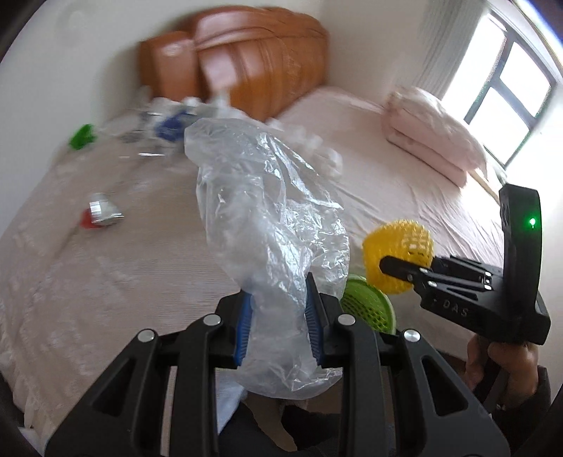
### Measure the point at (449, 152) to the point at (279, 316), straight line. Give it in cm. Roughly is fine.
135

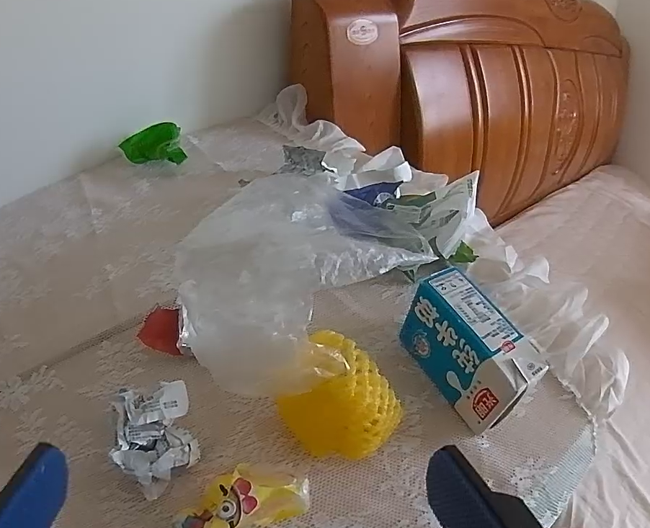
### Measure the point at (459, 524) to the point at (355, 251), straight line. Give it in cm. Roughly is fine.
19

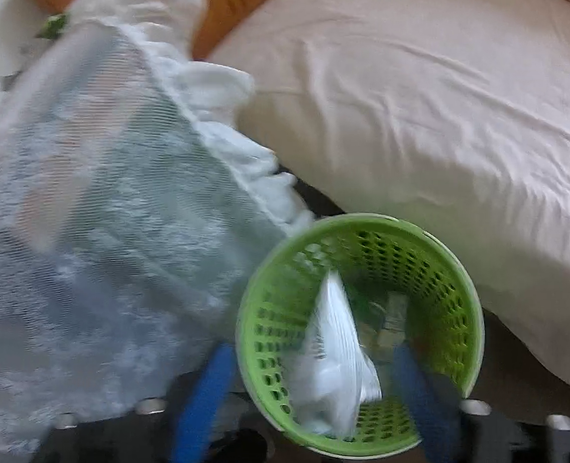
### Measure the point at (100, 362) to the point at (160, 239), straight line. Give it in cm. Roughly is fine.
16

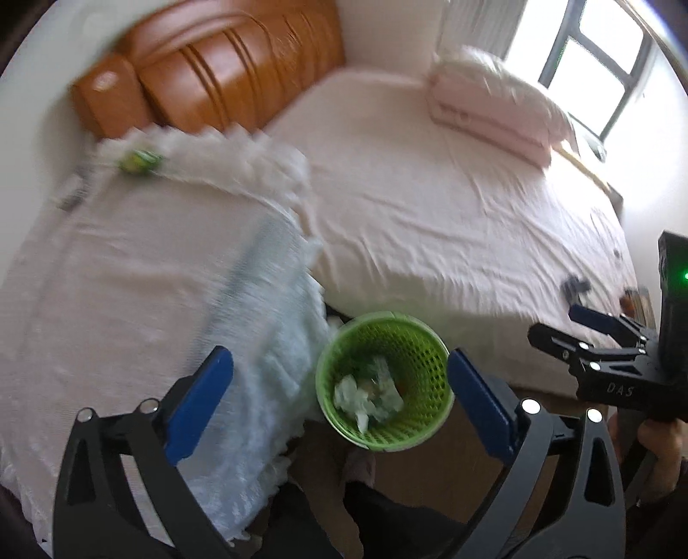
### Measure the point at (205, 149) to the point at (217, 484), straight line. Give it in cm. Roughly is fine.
43

